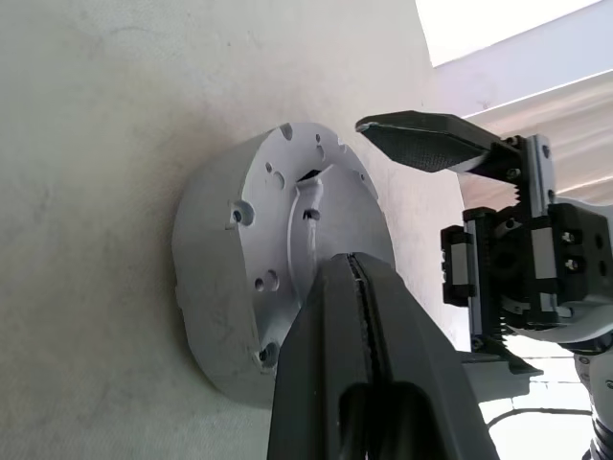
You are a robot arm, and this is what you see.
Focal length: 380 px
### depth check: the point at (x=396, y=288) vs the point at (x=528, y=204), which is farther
The point at (x=528, y=204)

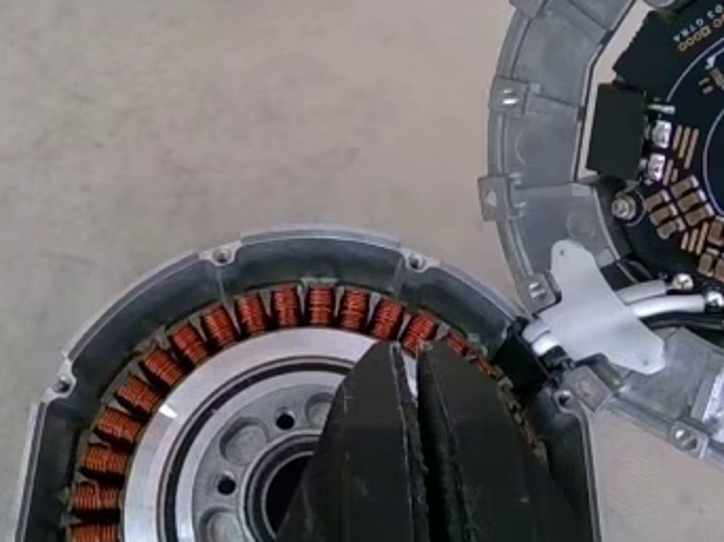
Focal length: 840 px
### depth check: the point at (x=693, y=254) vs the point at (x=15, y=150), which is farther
The point at (x=15, y=150)

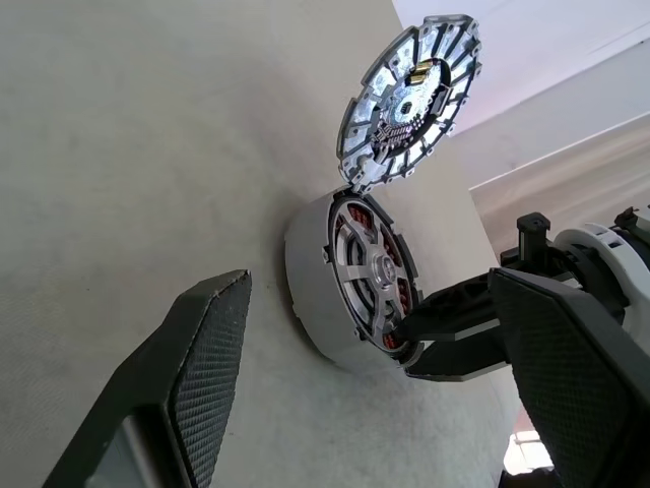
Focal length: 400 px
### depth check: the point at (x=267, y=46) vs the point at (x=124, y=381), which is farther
The point at (x=267, y=46)

